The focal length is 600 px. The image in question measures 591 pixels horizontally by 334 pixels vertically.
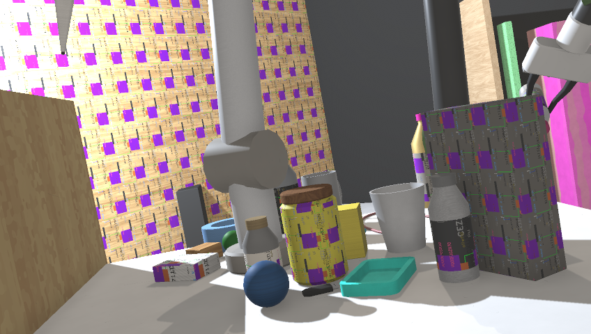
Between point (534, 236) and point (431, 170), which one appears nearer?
point (534, 236)

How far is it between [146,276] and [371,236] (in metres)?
0.413

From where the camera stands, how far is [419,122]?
49.05 inches

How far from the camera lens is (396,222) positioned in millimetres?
909

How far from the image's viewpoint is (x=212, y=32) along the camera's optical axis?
98.9 cm

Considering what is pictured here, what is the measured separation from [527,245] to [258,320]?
32.7 cm

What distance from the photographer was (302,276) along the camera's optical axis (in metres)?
0.831

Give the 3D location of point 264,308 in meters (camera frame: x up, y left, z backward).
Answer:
(-0.182, 0.040, -0.766)

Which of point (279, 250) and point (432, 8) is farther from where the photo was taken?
point (432, 8)

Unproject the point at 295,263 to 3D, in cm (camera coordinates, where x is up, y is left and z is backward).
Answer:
(-13.5, 0.0, -83.6)

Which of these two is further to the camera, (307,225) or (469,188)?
(307,225)

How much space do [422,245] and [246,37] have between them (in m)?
0.438

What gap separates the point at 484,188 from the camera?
72.7cm

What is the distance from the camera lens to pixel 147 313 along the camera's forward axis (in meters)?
0.841

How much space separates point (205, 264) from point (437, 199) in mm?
443

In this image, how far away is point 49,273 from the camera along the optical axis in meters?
0.945

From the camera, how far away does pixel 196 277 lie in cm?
98.2
